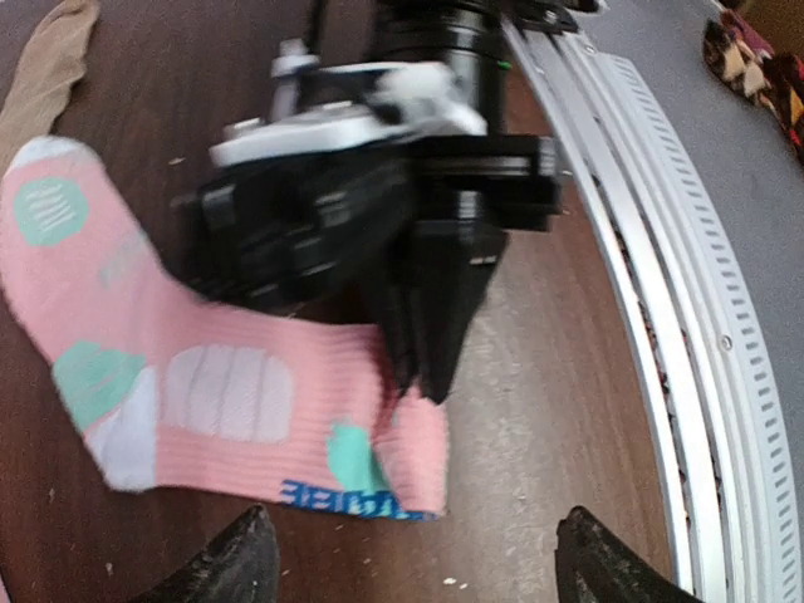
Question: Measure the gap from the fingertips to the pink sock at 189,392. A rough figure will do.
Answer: About 12 cm

